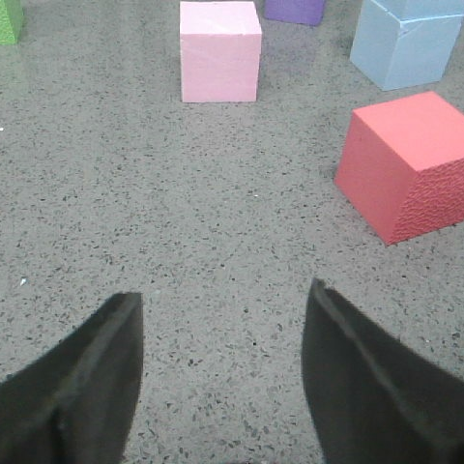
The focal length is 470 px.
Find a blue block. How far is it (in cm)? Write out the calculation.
Position in the image: (399, 53)
Opposite edges: (353, 41), (449, 56)
Apparent size = sqrt((449 - 353)**2 + (56 - 41)**2) = 97 px
Actual size ~ 8.2 cm
Depth = focal length * actual size / apparent size = 470 * 8.2 / 97 = 39.7 cm
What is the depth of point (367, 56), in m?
0.425
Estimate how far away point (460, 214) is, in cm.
29.7
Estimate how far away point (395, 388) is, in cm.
7.4
